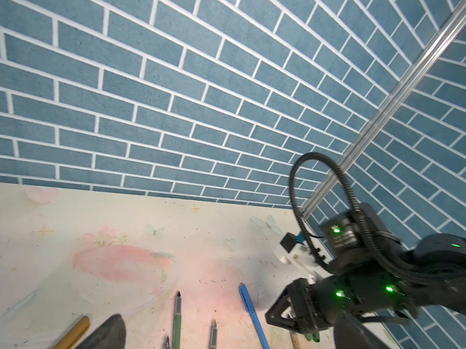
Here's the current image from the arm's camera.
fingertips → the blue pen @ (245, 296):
0.387 m.
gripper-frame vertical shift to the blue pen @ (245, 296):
0.295 m down.
